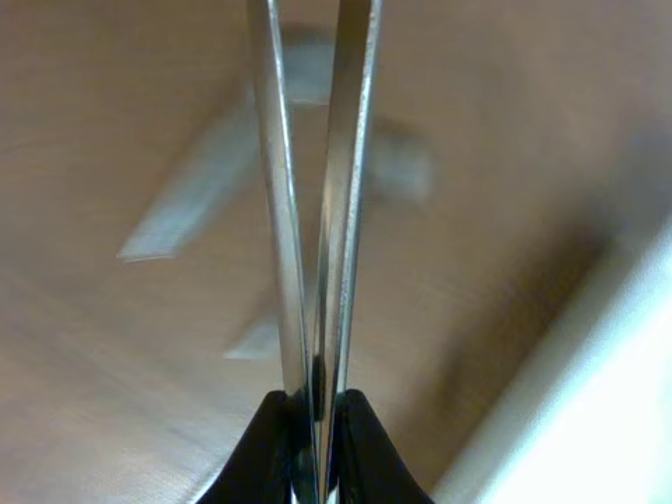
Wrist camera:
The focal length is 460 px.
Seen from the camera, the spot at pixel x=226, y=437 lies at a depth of 21.5cm.
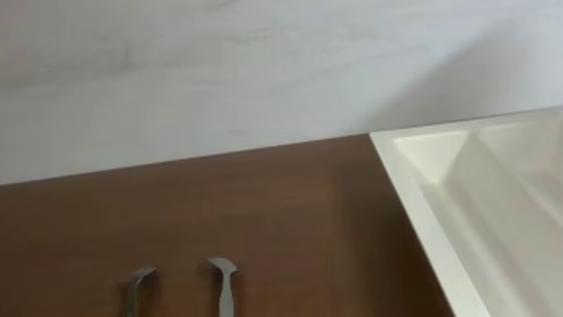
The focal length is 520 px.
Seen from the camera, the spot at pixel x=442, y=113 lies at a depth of 62.5cm.
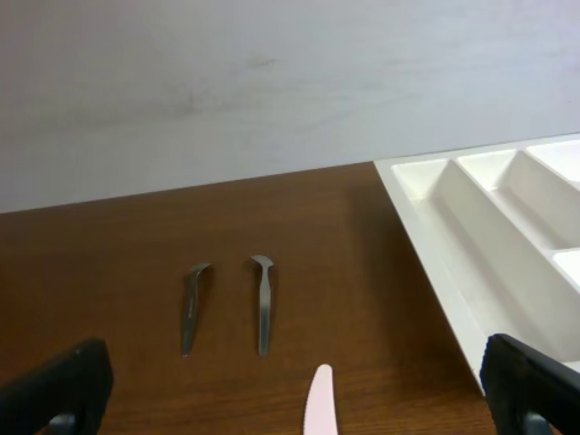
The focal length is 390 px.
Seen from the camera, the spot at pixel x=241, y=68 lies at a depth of 55.4cm.
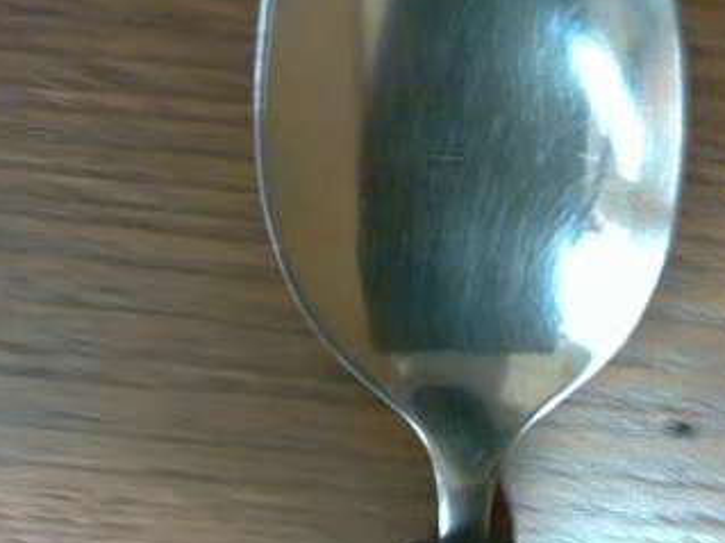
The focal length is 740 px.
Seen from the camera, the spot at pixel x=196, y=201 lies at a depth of 8.7cm.
